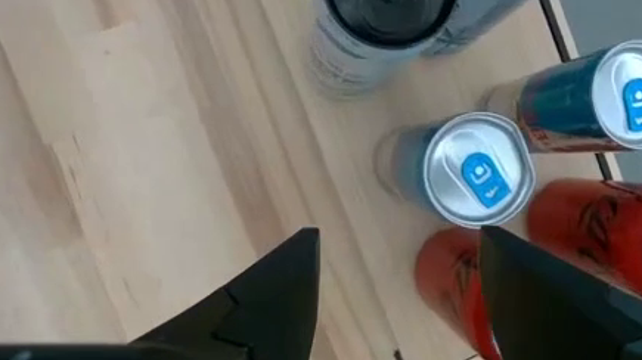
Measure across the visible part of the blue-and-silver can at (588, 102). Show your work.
True size ≈ 4.8 cm
Edges: (574, 61), (604, 150)
Size in the image = √((604 - 574)² + (150 - 61)²) = 94 px
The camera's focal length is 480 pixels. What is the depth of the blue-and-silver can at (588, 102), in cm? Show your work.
Depth = focal length · true size / size in the image = 480 · 4.8 / 94 = 24.5 cm
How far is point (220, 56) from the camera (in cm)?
36.9
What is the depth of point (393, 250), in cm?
34.4
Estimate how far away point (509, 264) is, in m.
0.09
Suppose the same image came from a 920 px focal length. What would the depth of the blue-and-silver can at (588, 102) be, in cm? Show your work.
Depth = focal length · true size / size in the image = 920 · 4.8 / 94 = 47.0 cm
